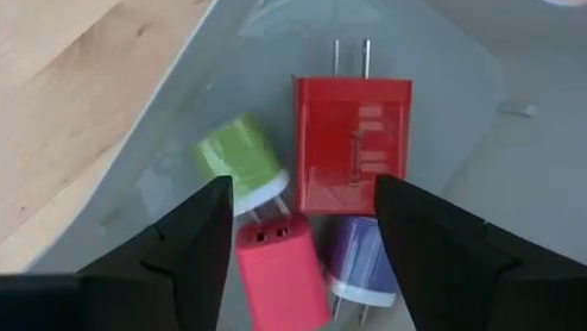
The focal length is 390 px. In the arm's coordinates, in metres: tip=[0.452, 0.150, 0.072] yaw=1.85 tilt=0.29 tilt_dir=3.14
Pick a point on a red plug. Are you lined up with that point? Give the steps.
Red plug: at (352, 110)
Spot straight below the gripper: (281, 157)
Error right in the image: about 0.028 m
Error up in the image: about 0.020 m
Image right, in the arm's axes = (cos(yaw), sin(yaw)) = (cos(1.85), sin(1.85)) = (-0.276, 0.961)
Image up, in the arm's axes = (-sin(yaw), cos(yaw)) = (-0.961, -0.276)
Move = error right * image right + error up * image up = 0.028 * (-0.276, 0.961) + 0.020 * (-0.961, -0.276) = (-0.027, 0.021) m
Goal = tip + move = (0.452, 0.150) + (-0.027, 0.021) = (0.425, 0.171) m
Distance to move = sqrt((-0.027)^2 + 0.021^2) = 0.034 m
Lined up (within 0.02 m)? 0.034 >= 0.02, so no
